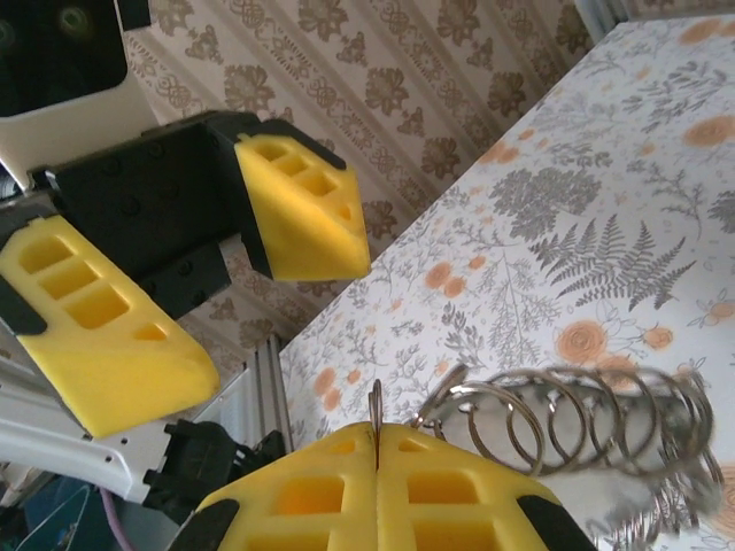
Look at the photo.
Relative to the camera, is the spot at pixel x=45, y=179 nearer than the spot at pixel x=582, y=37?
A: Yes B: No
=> A
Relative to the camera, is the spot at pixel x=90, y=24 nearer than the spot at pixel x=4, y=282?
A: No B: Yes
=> A
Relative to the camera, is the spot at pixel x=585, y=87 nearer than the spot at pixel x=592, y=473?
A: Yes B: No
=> B
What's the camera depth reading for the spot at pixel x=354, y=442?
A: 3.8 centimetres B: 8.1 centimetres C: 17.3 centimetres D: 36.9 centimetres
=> B
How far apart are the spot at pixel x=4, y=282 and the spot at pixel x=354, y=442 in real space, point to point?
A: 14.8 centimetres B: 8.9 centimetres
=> B
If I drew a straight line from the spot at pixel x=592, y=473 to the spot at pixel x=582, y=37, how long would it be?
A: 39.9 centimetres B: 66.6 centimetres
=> B
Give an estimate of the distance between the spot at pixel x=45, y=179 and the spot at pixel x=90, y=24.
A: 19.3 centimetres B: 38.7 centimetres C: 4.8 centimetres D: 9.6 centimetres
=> C
